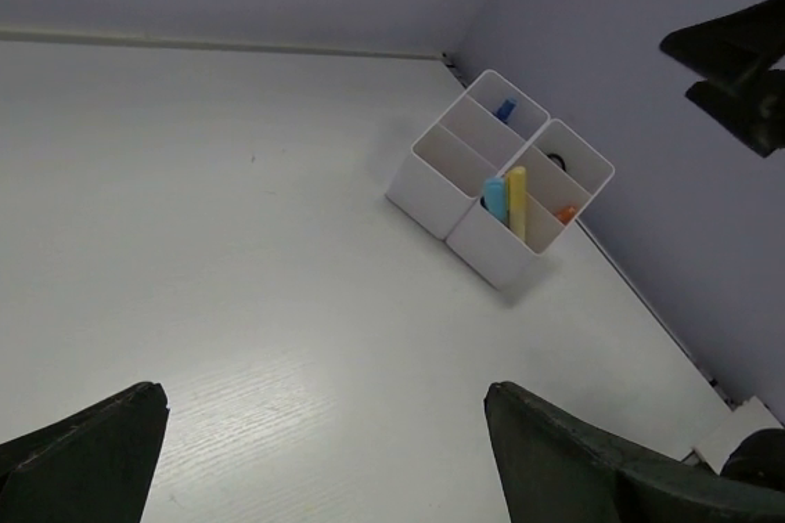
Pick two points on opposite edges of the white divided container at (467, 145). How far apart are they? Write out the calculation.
Actual size: about 19.6 cm
Edges: (410, 213), (517, 90)
Apparent size = sqrt((517 - 410)^2 + (213 - 90)^2) = 163 px
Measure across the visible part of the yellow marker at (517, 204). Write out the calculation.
Actual size: about 7.4 cm
Edges: (517, 168), (517, 235)
Apparent size = 235 - 168 = 67 px
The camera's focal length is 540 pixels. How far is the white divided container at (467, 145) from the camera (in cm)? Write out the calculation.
Depth = focal length * actual size / apparent size = 540 * 19.6 / 163 = 64.9 cm
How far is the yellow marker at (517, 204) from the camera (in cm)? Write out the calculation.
Depth = focal length * actual size / apparent size = 540 * 7.4 / 67 = 59.6 cm
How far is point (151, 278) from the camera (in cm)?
46.3
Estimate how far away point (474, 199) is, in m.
0.59
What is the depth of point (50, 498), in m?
0.09
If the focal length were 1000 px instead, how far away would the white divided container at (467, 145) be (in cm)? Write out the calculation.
Depth = focal length * actual size / apparent size = 1000 * 19.6 / 163 = 120.2 cm
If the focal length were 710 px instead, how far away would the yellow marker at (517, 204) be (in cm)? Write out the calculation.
Depth = focal length * actual size / apparent size = 710 * 7.4 / 67 = 78.4 cm
